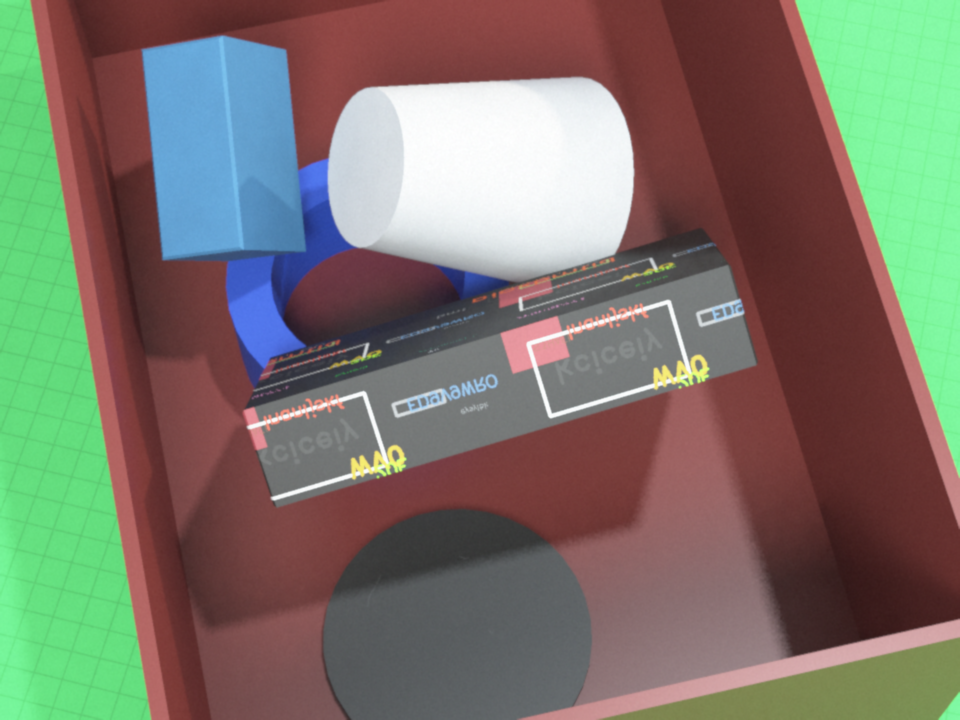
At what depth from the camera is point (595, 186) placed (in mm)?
766

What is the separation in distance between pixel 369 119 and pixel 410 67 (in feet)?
0.551

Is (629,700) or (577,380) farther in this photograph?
(577,380)

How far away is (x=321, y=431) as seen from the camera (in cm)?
70.5

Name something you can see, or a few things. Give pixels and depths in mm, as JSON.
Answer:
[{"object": "box", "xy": [497, 366], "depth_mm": 700}, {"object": "cup", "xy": [484, 174], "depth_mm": 748}]

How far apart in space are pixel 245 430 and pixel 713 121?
0.232m

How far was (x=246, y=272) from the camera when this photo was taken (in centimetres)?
82.7

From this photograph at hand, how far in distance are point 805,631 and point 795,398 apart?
0.302 feet

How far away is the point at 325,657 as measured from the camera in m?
0.809

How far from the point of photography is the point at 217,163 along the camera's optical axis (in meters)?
0.771

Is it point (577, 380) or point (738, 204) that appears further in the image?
point (738, 204)

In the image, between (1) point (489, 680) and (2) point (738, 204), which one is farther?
(2) point (738, 204)

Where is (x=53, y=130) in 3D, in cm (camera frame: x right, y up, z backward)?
(-14.5, 7.8, -71.7)

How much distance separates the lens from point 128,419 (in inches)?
28.12

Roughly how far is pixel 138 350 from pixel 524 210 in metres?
0.173

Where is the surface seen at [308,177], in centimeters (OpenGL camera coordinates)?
(-6.8, 7.3, -84.4)

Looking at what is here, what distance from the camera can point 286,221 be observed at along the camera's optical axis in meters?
0.803

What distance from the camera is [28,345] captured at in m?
0.871
